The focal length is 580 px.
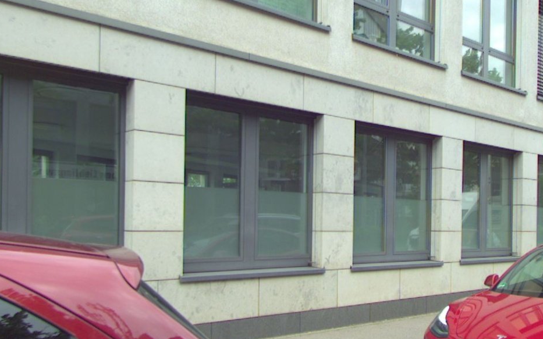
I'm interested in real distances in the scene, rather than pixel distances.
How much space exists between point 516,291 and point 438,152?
4615 mm

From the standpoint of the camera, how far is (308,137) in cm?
793

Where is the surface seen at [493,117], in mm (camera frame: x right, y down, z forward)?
(3984, -883, 10350)

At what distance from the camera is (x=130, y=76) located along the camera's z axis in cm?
608

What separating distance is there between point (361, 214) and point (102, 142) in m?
3.98

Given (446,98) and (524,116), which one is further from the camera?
(524,116)

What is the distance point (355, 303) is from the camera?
7915 millimetres

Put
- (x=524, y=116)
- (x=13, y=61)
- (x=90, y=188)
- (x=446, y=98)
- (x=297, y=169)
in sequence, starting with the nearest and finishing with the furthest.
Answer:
(x=13, y=61) < (x=90, y=188) < (x=297, y=169) < (x=446, y=98) < (x=524, y=116)

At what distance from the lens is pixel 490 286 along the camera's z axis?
18.1 feet

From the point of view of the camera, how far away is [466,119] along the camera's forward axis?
9.80 metres

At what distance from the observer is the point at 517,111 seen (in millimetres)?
10969

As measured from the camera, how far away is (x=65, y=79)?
5.79m

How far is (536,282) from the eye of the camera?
5.82m

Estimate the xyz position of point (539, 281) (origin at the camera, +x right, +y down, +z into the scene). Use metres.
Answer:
(2.80, 1.12, 5.89)

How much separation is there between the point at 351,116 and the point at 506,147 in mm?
4387

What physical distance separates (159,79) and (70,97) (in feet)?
7.01

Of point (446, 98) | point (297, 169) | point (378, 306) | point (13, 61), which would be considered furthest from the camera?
point (446, 98)

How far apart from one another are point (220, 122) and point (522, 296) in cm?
623

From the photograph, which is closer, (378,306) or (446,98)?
(378,306)

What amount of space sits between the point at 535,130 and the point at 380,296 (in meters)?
5.41

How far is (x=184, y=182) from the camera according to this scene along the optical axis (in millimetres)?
6294

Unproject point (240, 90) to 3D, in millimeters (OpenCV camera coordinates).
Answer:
(-350, -878, 6858)

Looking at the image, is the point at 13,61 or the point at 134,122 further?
the point at 134,122
